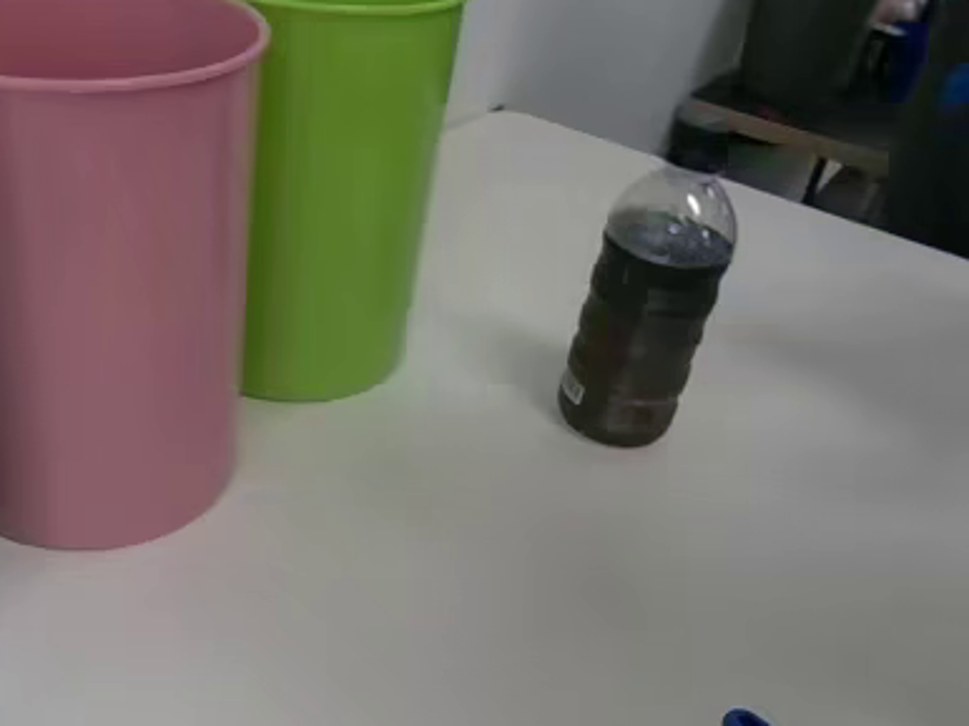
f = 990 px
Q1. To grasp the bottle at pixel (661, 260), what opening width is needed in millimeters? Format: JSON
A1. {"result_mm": 60}

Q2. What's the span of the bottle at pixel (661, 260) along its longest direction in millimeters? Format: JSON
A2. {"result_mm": 147}

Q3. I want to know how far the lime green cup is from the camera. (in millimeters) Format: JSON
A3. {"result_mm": 444}

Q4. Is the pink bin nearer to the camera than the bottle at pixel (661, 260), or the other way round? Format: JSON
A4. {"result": "pink bin"}

